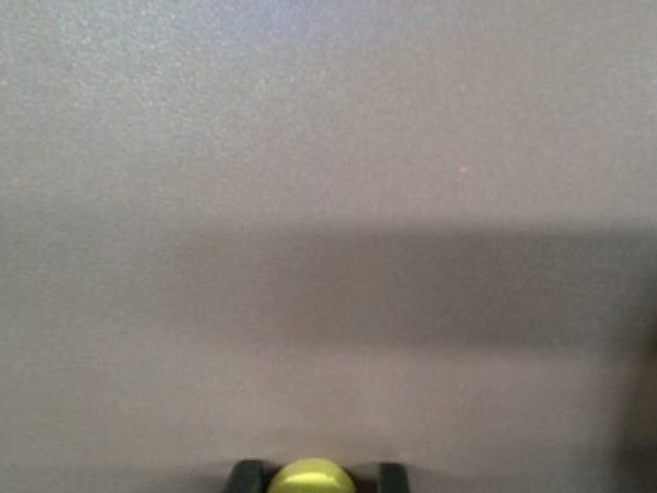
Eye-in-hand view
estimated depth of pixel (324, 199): 144 millimeters
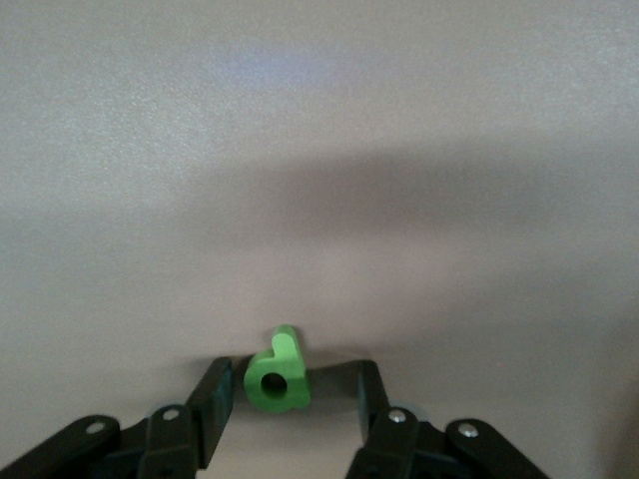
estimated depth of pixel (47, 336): 154 millimeters
